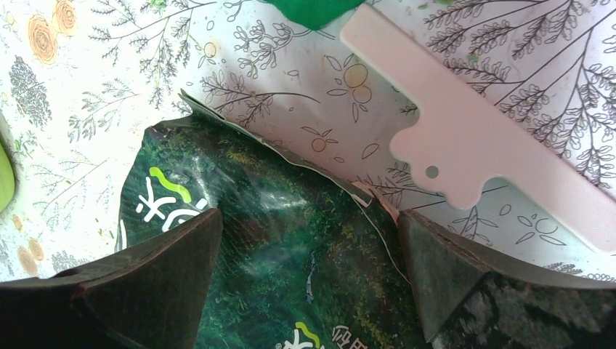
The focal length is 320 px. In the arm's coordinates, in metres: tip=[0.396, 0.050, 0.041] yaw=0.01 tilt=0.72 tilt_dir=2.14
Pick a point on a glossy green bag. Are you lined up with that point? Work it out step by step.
Glossy green bag: at (311, 289)
Going straight down, the gripper lands at: (309, 216)
Gap right in the picture ≈ 0.009 m
Gap up in the picture ≈ -0.026 m
Picture right, in the arm's axes = (cos(yaw), sin(yaw)) = (cos(0.01), sin(0.01)) = (1.000, 0.010)
Picture up, in the arm's axes = (-sin(yaw), cos(yaw)) = (-0.010, 1.000)
Move = gap right × picture right + gap up × picture up = 0.009 × (1.000, 0.010) + (-0.026) × (-0.010, 1.000) = (0.009, -0.026) m
Goal = tip + move = (0.396, 0.050) + (0.009, -0.026) = (0.405, 0.024) m
Distance to move = √(0.009² + (-0.026)²) = 0.028 m
Lined up (within 0.02 m)? 0.028 ≥ 0.02, so no
